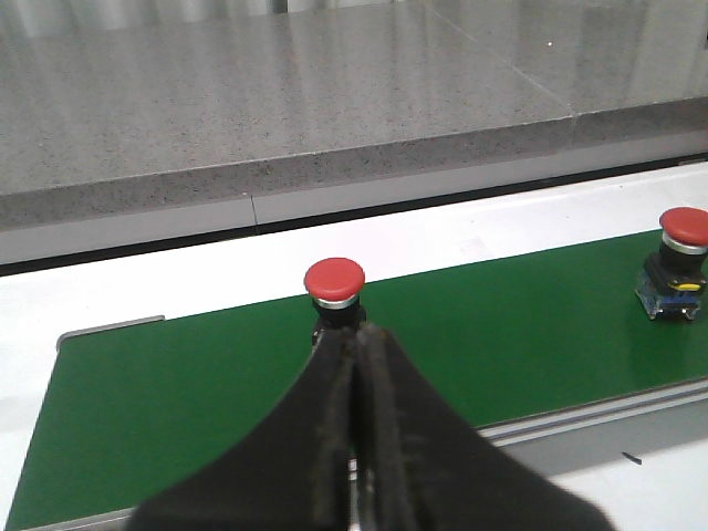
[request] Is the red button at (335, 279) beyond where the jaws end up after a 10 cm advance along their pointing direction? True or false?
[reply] true
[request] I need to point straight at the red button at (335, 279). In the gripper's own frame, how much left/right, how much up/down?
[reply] left by 0.8 cm / down by 6.0 cm
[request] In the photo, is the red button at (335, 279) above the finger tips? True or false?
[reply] true
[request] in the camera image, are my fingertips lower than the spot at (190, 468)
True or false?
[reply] false
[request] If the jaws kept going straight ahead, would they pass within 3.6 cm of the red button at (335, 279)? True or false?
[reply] false
